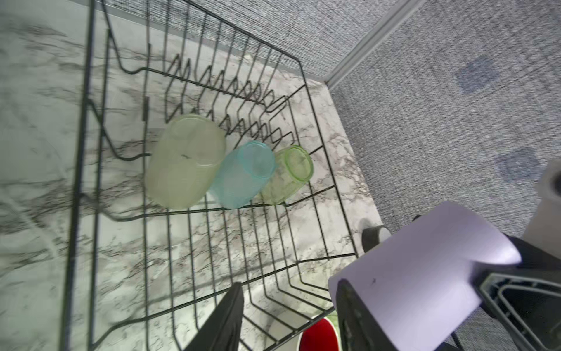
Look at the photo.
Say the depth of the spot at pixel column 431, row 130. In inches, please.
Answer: Approximately 23.0 in.
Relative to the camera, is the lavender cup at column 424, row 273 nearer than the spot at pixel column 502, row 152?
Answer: Yep.
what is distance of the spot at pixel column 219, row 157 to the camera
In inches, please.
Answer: Approximately 8.3 in.
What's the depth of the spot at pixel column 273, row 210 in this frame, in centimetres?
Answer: Approximately 40.0 cm.
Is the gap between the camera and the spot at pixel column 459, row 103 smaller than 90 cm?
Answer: Yep.
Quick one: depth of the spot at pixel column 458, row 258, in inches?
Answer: Approximately 5.4 in.
